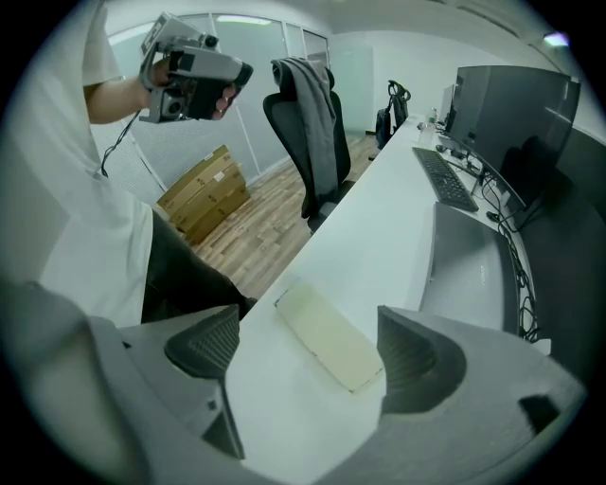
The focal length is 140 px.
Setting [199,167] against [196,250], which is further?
[196,250]

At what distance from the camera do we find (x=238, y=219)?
1529 mm

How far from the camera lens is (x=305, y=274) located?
24.4 centimetres

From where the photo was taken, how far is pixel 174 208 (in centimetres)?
106.0

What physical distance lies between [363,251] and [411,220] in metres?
0.154

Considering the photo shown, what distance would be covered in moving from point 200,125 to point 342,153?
162.1 cm

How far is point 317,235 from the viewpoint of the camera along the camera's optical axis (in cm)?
29.3

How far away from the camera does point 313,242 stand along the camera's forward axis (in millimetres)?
284

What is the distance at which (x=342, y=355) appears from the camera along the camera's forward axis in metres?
0.151

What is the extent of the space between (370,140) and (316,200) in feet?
10.600

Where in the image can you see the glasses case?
[327,336]

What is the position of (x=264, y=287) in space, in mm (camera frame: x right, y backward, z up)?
(-291, -1016, -379)

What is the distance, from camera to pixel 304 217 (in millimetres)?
773

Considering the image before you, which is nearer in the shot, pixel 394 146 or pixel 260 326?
pixel 260 326

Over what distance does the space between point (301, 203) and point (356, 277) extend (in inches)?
54.95

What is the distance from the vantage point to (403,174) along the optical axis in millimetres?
400

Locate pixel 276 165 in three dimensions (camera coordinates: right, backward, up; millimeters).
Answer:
(-459, -2294, 1242)

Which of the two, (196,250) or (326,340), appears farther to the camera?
(196,250)
